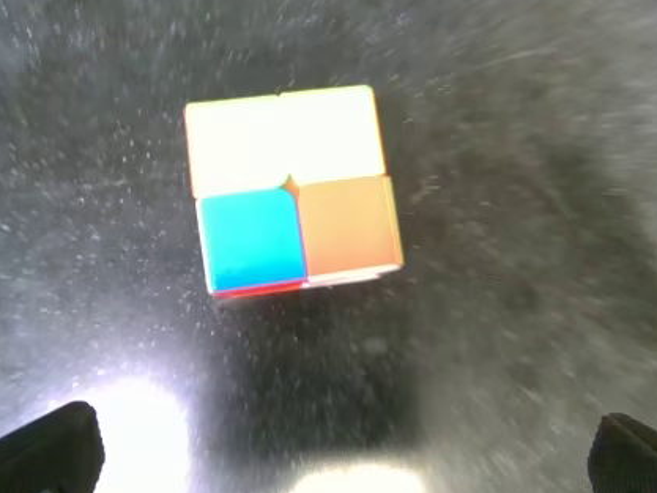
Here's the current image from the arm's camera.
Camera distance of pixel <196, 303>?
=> approx. 178 millimetres
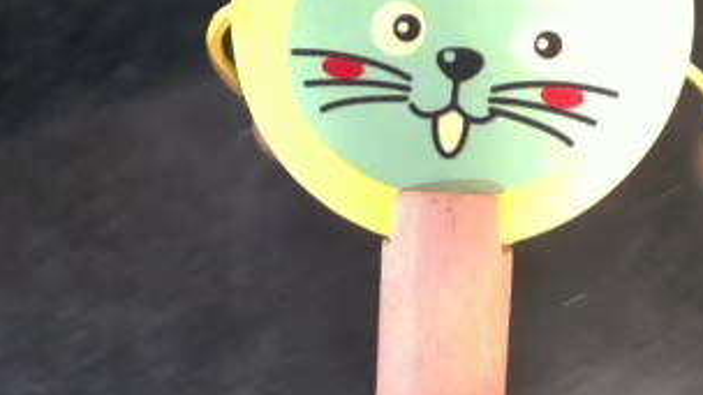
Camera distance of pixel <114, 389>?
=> approx. 230 millimetres
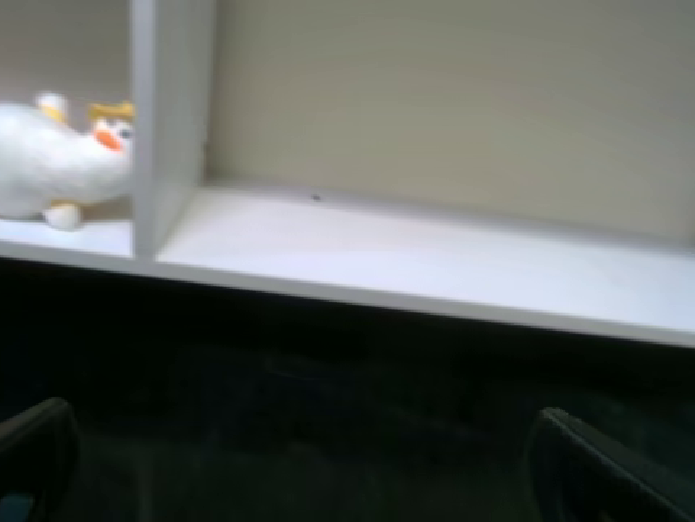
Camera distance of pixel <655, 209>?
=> approx. 533 millimetres
